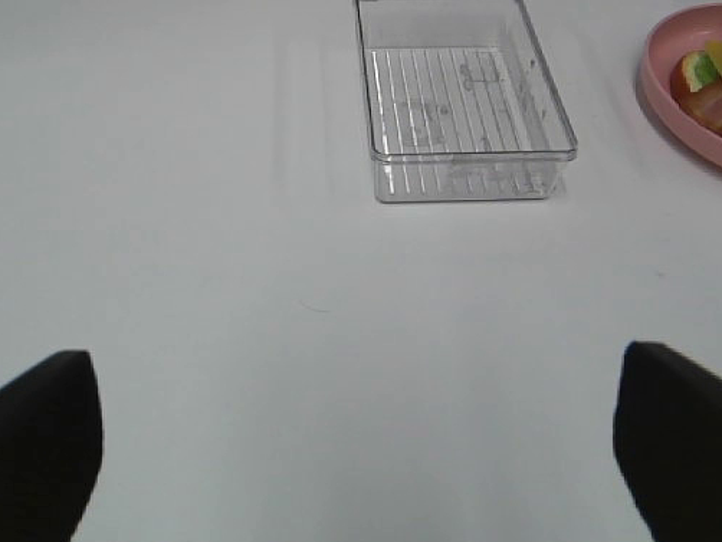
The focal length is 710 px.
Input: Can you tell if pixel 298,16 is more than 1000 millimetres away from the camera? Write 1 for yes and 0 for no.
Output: 0
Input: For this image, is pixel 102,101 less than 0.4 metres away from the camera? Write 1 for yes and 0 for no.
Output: 0
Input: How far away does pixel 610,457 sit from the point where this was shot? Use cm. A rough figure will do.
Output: approx. 38 centimetres
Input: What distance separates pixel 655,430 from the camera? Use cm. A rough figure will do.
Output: approx. 11 centimetres
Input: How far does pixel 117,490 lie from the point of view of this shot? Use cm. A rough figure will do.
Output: approx. 36 centimetres
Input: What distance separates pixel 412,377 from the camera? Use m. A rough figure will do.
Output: approx. 0.40 metres
